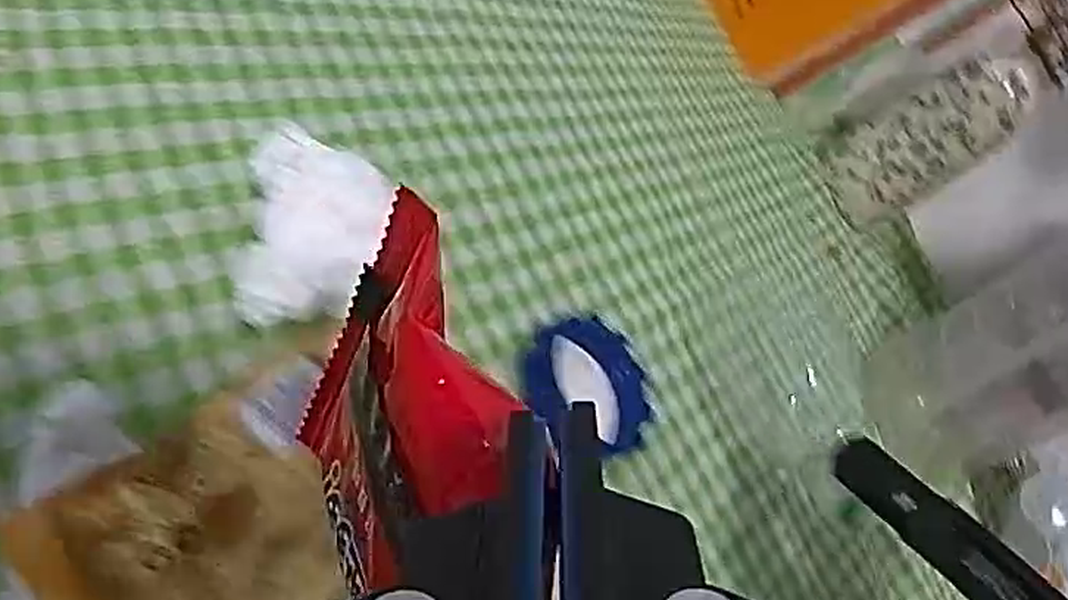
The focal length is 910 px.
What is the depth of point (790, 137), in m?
0.640
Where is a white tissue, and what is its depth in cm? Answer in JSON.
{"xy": [324, 200], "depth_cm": 24.8}
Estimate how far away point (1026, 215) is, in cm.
66.7
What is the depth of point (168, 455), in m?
0.192
